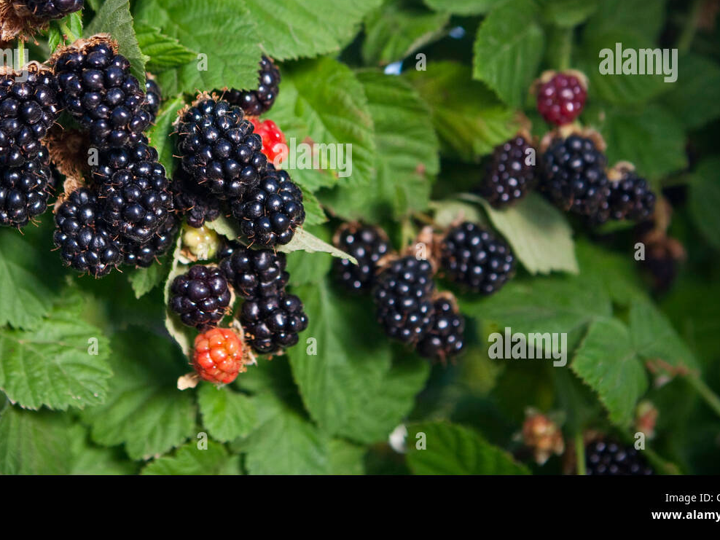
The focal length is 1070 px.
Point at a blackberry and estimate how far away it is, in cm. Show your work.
Position in the image: (103, 94)
Edge pixels: (73, 45), (132, 143)
Span in pixels = √((132 - 73)² + (143 - 45)²) = 114 px
Real span ≈ 2.3 cm
Depth = focal length · real span / span in pixels = 1070 · 2.3 / 114 = 21.6 cm
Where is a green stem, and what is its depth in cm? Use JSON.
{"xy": [716, 404], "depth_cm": 34.1}
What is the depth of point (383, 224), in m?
0.30
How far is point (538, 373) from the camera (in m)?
0.35
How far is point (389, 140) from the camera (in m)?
0.29
